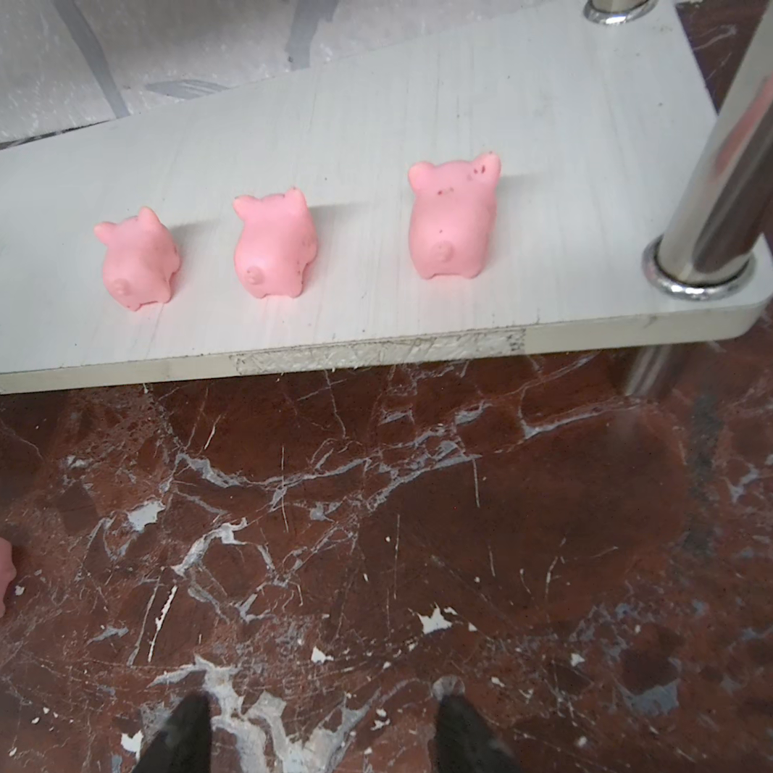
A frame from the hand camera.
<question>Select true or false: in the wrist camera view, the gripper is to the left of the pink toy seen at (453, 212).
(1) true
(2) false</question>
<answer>(1)</answer>
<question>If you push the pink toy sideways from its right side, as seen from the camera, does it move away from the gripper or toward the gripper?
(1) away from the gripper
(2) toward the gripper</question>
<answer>(2)</answer>
